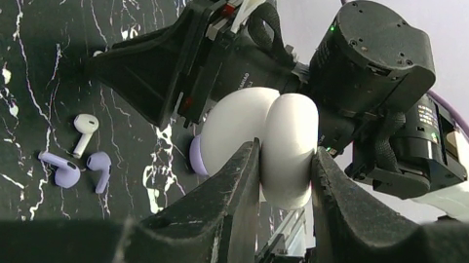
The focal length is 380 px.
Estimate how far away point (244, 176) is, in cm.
10.6
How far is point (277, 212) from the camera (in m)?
0.76
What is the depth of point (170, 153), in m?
0.41
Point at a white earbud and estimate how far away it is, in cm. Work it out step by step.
Position in the image: (87, 124)
Edge pixels: (84, 150), (86, 114)
Span in the image = √((86 − 84)² + (150 − 114)²) = 36 px
Real span ≈ 2.7 cm
Distance = focal length × real span / span in the image = 380 × 2.7 / 36 = 28.5 cm
